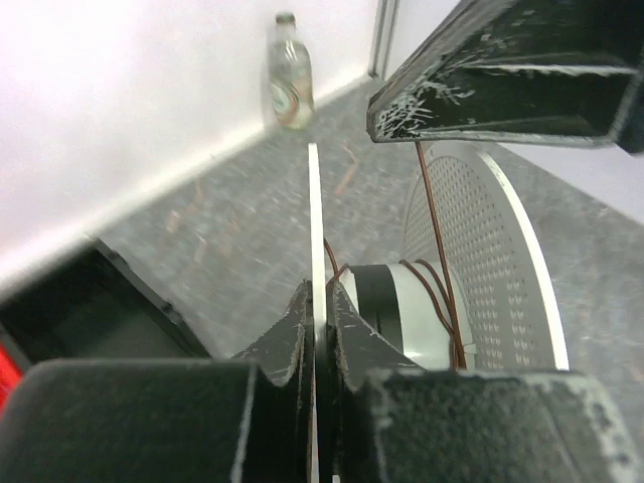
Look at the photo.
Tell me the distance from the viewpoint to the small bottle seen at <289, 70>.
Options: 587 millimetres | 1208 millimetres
587 millimetres
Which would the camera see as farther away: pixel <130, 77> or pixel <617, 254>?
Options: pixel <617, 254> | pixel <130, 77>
pixel <617, 254>
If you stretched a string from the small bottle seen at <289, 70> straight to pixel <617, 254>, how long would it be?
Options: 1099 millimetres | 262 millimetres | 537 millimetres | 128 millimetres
537 millimetres
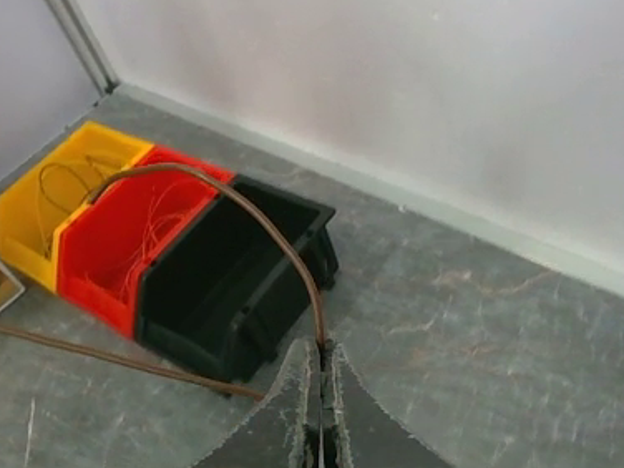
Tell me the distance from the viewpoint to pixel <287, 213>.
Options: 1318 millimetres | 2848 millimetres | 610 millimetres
610 millimetres
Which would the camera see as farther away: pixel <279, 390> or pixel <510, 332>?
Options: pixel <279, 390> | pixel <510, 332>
pixel <510, 332>
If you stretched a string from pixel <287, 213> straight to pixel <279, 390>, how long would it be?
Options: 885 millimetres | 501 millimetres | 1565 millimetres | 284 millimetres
501 millimetres
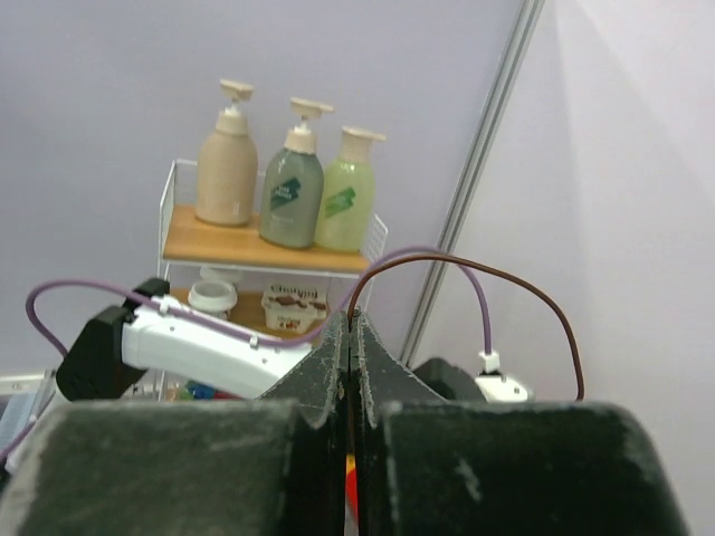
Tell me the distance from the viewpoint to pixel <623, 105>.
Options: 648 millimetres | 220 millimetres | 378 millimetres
648 millimetres
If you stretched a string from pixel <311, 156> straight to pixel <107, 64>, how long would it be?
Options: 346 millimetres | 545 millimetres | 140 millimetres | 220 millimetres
346 millimetres
